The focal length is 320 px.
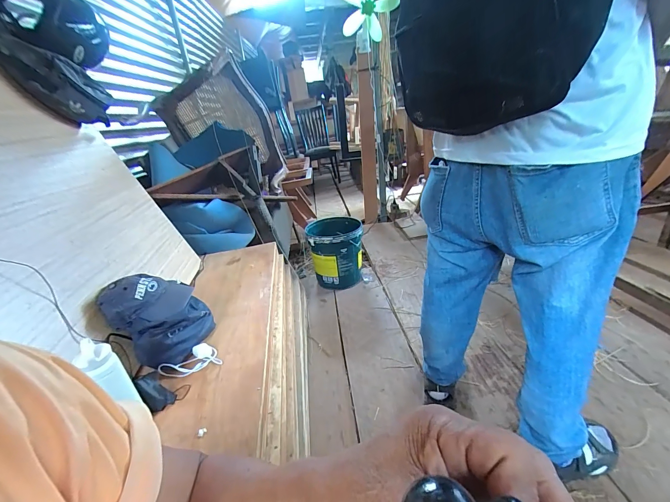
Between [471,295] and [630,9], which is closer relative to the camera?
[630,9]

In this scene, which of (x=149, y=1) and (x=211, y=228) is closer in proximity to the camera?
(x=211, y=228)

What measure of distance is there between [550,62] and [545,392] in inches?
24.47

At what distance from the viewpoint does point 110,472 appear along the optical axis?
0.22m

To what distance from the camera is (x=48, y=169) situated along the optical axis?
0.90m

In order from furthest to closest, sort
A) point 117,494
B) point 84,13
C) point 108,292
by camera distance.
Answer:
1. point 84,13
2. point 108,292
3. point 117,494

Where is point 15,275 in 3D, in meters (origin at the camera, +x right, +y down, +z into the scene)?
(-0.676, 0.053, 0.670)

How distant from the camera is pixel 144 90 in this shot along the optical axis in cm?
178.5

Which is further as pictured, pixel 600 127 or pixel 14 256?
pixel 14 256

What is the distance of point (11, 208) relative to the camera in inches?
29.28

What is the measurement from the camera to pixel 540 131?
1.729 feet

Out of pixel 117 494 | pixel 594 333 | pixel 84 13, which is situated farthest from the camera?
pixel 84 13

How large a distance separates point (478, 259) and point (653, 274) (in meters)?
1.25

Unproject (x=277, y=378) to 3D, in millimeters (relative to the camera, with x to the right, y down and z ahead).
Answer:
(-155, 347, 858)

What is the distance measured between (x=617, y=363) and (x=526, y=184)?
2.897 ft

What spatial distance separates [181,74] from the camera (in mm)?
2152

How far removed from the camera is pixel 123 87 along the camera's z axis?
167.1cm

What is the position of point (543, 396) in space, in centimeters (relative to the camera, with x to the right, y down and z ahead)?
(44.1, 30.8, 67.0)

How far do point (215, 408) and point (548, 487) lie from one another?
0.74 meters

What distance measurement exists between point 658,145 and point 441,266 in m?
0.82

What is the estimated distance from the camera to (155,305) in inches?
32.69

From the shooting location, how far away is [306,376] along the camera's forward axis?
44.72 inches

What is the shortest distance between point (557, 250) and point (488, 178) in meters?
0.18
